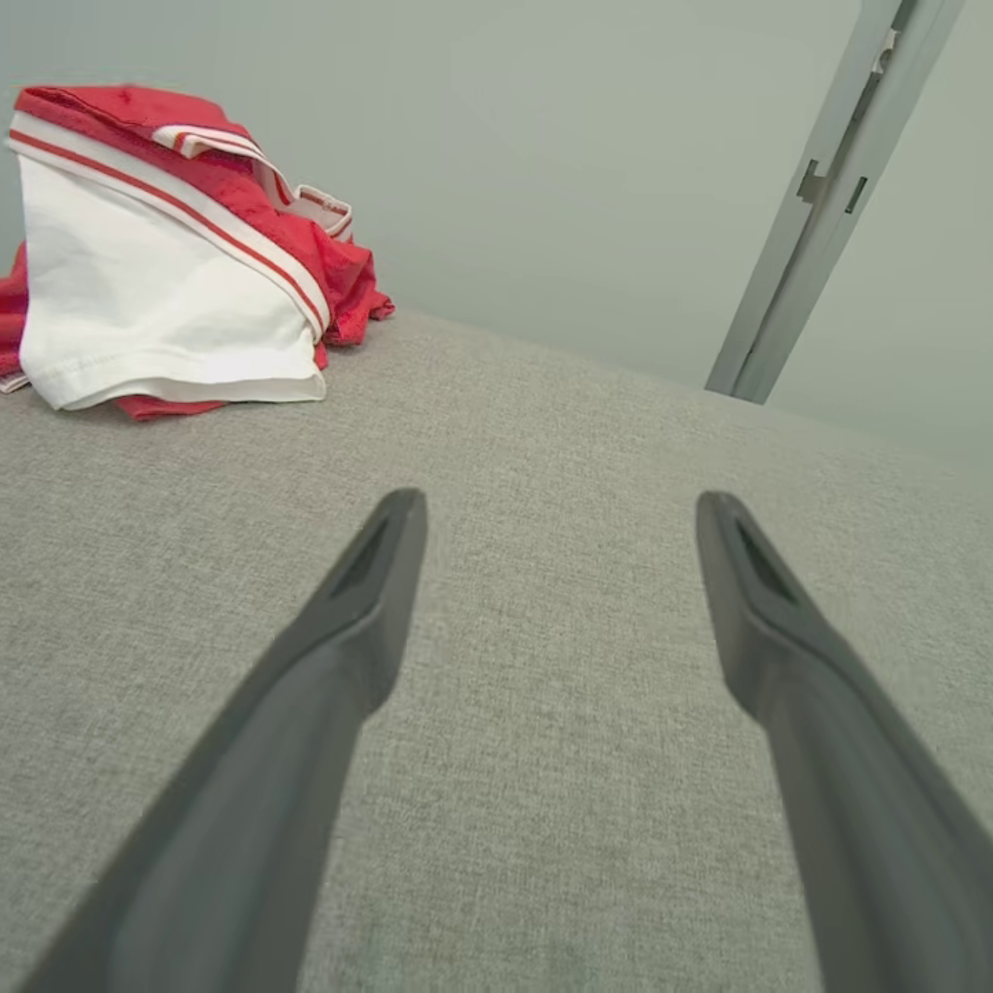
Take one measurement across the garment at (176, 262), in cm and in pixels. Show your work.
Physical span: about 19.9 cm
Edges: (26, 232), (391, 306)
Apparent span = sqrt((391 - 26)^2 + (306 - 232)^2) = 372 px
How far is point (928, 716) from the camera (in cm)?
24.7
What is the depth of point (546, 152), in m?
0.652
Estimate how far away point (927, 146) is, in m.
0.629
